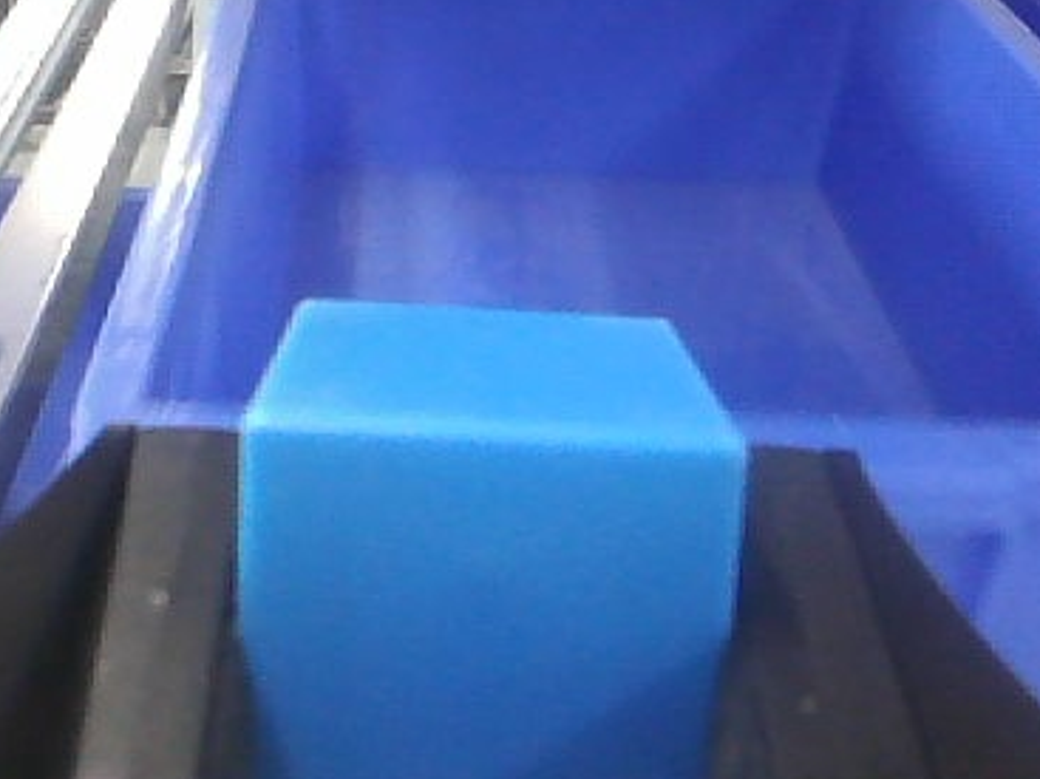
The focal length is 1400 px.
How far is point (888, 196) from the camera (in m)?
0.713
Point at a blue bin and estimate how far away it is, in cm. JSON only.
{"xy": [701, 230], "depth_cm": 77.6}
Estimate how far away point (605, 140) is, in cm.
81.1
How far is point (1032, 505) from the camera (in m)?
0.368
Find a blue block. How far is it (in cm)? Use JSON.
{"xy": [497, 601], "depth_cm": 9.7}
